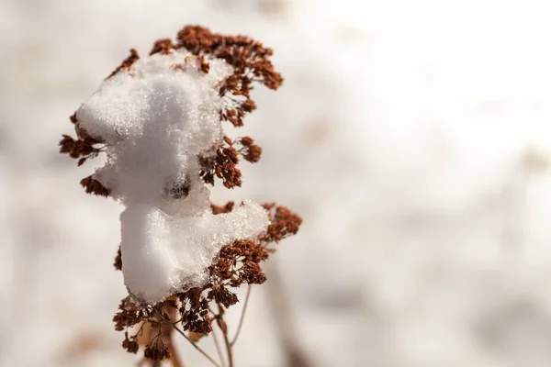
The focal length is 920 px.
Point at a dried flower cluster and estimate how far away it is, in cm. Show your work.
Pixel: (214, 166)
Edge pixels: (170, 356), (222, 37)
Size in the image = sqrt((222 - 170)^2 + (356 - 37)^2) = 323 px
Physical size ≈ 9.3 cm
Distance from the camera = focal length * physical size / size in the image = 920 * 9.3 / 323 = 26.5 cm
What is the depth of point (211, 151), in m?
0.261
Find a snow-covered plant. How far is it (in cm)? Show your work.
Pixel: (178, 180)
Edge pixels: (178, 34), (178, 364)
Size in the image = 364 - 34 = 330 px
Physical size ≈ 9.5 cm
Distance from the camera = focal length * physical size / size in the image = 920 * 9.5 / 330 = 26.5 cm
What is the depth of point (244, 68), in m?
0.272
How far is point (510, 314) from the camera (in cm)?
38.8
